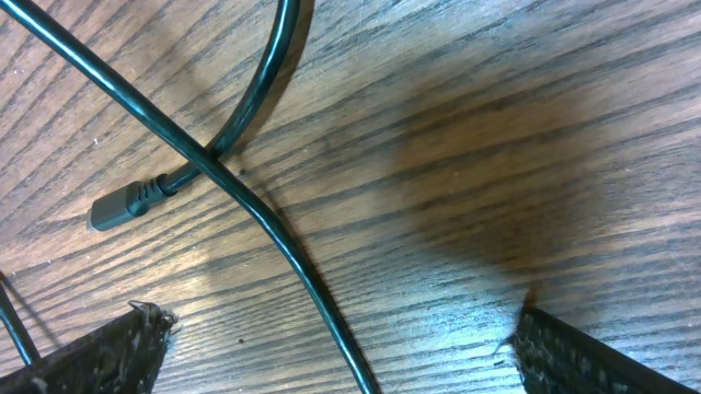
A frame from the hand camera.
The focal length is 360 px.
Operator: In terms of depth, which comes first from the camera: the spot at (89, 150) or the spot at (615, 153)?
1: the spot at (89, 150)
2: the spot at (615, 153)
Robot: 2
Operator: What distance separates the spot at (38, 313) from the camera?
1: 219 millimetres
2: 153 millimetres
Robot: 2
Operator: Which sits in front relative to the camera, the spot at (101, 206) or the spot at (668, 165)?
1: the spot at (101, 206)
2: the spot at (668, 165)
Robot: 2
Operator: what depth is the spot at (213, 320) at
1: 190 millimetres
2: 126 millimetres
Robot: 2
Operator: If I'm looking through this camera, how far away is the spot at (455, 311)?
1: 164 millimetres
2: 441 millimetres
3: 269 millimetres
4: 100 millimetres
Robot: 4
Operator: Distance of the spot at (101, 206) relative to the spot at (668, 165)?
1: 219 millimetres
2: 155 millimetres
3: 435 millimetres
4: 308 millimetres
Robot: 2
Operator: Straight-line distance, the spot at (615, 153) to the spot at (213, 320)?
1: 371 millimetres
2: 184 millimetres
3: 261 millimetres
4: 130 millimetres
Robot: 4
